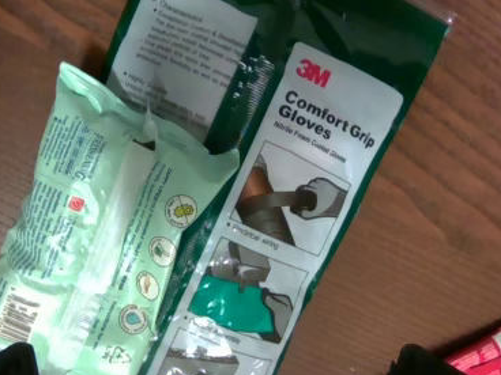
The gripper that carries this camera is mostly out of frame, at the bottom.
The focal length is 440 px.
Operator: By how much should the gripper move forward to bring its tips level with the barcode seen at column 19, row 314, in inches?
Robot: 2.9
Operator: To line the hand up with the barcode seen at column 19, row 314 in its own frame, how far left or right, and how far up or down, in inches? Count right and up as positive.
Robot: (-3.1, -1.8)
